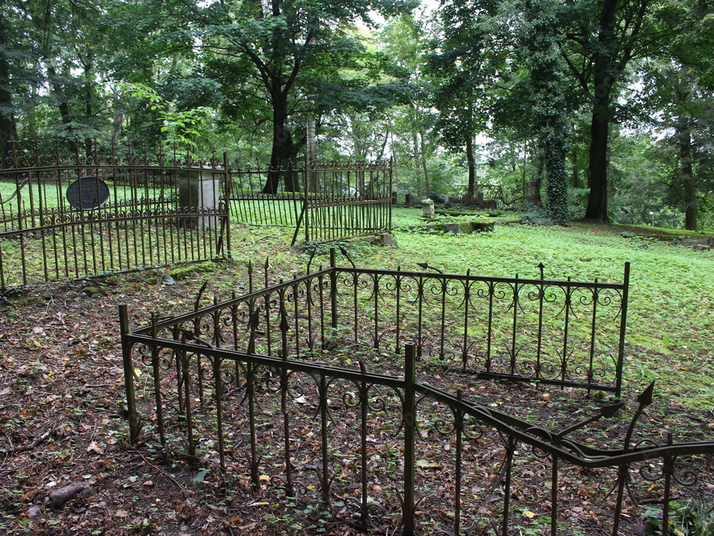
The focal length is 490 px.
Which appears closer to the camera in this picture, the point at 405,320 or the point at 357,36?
the point at 405,320

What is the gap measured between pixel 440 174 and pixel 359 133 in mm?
7514

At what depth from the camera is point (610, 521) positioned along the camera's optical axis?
2.94 metres

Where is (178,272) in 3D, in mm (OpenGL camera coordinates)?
(-2721, -73, -7459)

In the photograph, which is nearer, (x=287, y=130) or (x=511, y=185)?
(x=287, y=130)

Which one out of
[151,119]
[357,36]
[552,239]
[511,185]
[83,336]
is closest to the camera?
[83,336]

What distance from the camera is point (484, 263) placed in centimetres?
1012

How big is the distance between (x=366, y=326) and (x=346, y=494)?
3.30 meters

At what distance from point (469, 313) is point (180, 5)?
702 inches

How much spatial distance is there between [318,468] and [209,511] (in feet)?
2.43

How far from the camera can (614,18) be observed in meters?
22.1

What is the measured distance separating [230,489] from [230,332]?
2846 mm

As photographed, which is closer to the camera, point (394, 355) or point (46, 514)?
point (46, 514)

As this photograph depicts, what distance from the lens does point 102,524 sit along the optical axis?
8.57 ft

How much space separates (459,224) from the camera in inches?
597

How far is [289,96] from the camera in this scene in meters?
24.5

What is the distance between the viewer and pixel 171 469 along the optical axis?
3.14 meters

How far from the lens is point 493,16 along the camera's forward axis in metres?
22.0

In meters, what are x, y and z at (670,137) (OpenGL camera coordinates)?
(16.17, 6.72, -25.22)

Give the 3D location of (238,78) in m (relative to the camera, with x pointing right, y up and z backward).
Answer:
(-5.17, 8.25, -21.27)

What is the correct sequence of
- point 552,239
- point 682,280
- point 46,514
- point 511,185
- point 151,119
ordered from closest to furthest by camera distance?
point 46,514, point 682,280, point 552,239, point 151,119, point 511,185

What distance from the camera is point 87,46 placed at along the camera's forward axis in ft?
68.8

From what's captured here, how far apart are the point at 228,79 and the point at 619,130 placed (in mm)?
23839
